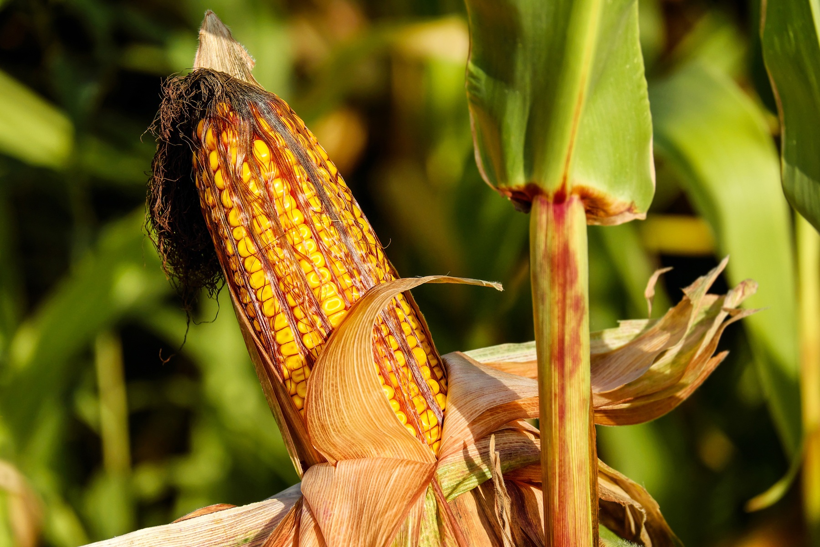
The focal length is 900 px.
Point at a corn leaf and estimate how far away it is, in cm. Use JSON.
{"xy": [738, 212], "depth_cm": 54.3}
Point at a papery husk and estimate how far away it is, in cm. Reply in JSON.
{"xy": [646, 354], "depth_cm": 37.0}
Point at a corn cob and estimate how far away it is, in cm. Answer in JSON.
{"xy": [305, 256], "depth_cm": 34.7}
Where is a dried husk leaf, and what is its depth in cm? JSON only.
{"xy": [359, 387], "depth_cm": 32.8}
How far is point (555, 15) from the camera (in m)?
0.28
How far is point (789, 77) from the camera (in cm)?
36.3
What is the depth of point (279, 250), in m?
0.34
